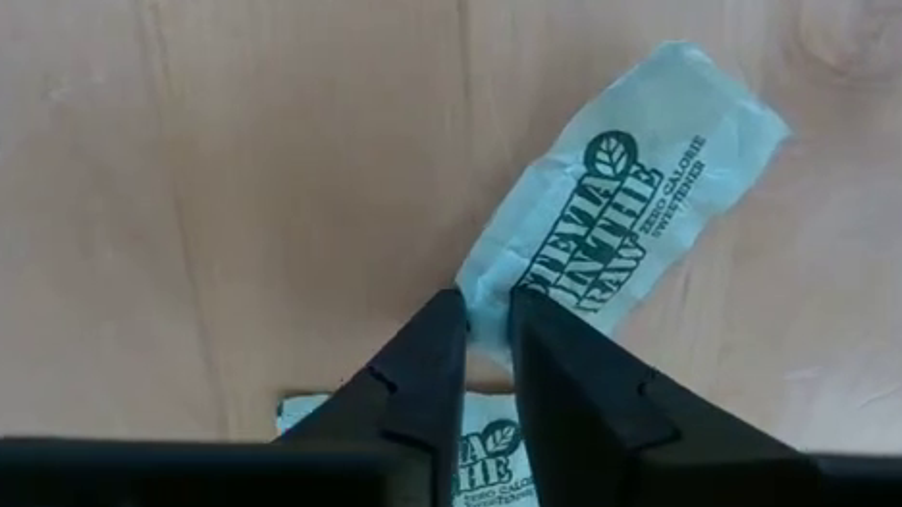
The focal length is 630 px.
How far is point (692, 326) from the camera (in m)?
0.11
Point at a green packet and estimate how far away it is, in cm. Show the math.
Position in the image: (656, 159)
Endpoints: (476, 347), (731, 79)
Apparent size = sqrt((731 - 476)^2 + (347 - 79)^2) = 370 px
Real size: about 5.6 cm
Depth = focal length * real size / apparent size = 630 * 5.6 / 370 = 9.5 cm
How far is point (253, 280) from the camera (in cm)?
9.9
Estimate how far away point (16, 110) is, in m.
0.09
